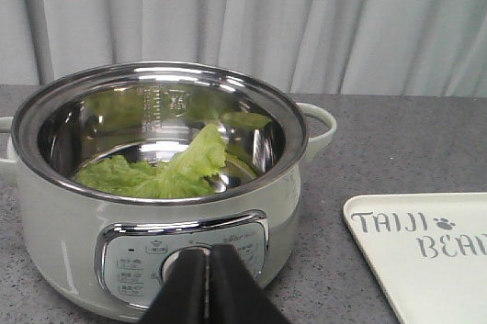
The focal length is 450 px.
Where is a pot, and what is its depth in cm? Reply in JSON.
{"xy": [105, 248], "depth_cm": 29.4}
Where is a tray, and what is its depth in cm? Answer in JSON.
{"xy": [436, 248], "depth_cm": 44.7}
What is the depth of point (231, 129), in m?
0.46
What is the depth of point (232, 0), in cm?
66.9
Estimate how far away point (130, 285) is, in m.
0.30
